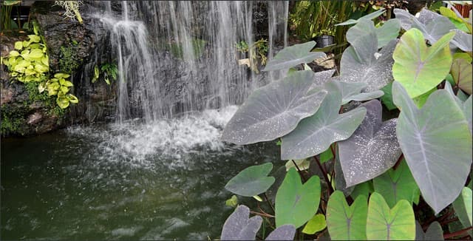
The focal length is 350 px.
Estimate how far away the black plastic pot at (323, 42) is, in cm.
369.9
